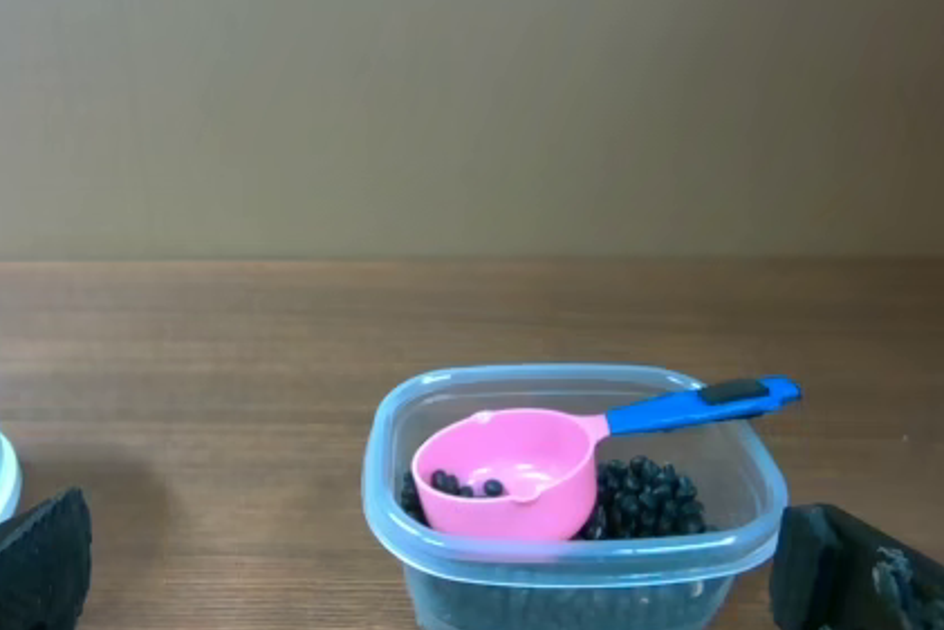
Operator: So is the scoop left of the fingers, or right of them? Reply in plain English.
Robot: For alignment with the scoop, the direction of travel is right.
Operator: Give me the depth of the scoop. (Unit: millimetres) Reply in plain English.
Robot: Looking through the camera, the scoop is about 311 millimetres away.
